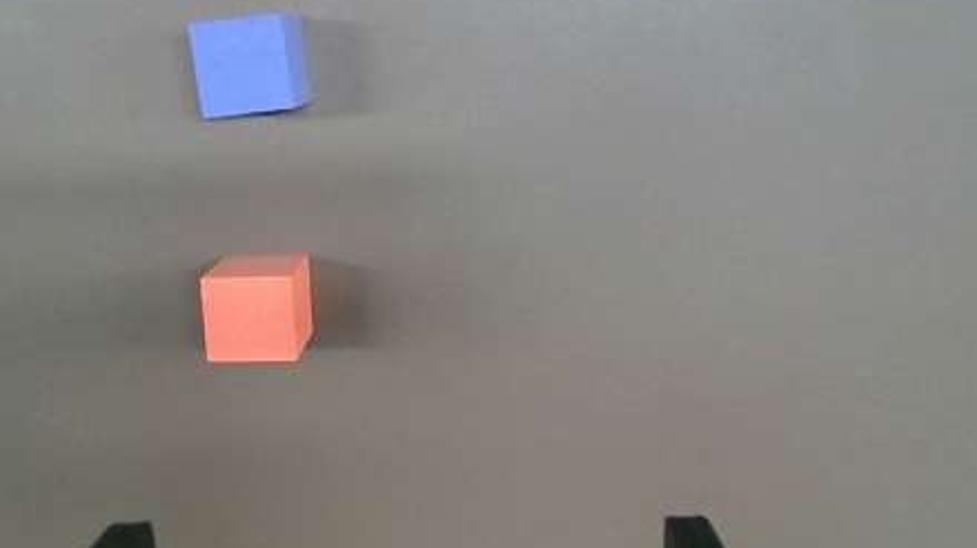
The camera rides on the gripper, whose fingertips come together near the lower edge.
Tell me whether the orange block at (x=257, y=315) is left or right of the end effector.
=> Left for the orange block at (x=257, y=315).
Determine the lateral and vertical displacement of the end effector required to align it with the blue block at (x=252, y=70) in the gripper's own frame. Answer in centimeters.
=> Aligning the claw with the blue block at (x=252, y=70) in the gripper frame takes 12.2 cm to the left and 10.9 cm up.
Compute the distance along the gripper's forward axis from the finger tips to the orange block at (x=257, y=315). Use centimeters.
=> The orange block at (x=257, y=315) is 41.4 cm ahead.
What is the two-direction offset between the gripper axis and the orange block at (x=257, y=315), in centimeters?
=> To line the gripper up with the orange block at (x=257, y=315) in its own frame, it should move 12.8 cm to the left and 5.3 cm down.
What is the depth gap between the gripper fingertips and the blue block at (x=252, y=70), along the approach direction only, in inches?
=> Close to 15.6 in.
